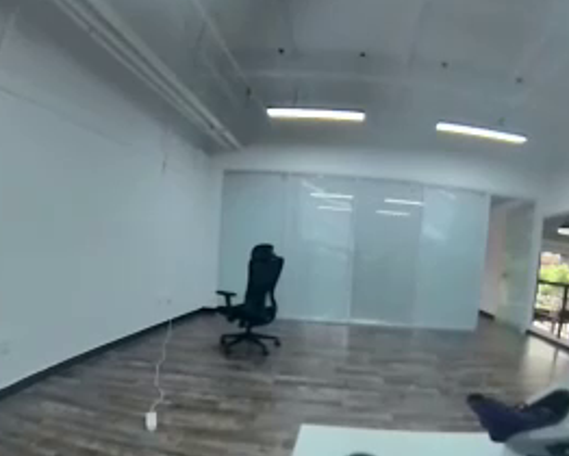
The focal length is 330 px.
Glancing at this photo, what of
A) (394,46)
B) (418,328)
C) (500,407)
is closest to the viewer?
(500,407)

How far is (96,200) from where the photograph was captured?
294.0 cm

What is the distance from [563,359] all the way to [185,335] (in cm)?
449.5

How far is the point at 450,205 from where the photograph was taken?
4489 millimetres

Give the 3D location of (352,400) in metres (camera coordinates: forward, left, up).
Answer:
(2.045, -0.458, -1.206)

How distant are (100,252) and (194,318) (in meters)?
1.83

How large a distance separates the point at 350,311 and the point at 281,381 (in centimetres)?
233.8

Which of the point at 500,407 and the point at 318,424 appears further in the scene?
the point at 318,424

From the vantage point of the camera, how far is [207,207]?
16.124 ft

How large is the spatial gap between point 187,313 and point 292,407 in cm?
274.2

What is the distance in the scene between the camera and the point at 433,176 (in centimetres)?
457.2

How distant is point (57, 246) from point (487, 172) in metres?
5.28

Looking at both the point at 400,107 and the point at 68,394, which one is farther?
the point at 400,107

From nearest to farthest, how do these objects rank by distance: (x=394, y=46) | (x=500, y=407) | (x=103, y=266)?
1. (x=500, y=407)
2. (x=103, y=266)
3. (x=394, y=46)

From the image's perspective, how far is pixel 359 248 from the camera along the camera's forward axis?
182.23 inches

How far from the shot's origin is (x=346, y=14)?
325.8 centimetres

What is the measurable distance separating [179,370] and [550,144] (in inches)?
229.54

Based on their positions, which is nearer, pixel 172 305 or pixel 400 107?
pixel 172 305

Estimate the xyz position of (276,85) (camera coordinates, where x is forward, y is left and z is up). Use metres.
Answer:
(4.634, 0.140, 1.977)

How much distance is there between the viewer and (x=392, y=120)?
15.650 ft

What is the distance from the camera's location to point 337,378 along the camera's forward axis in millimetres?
2460

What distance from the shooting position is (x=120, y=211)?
3.25 meters

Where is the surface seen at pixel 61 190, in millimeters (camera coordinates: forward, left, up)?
(2546, 1786, 373)
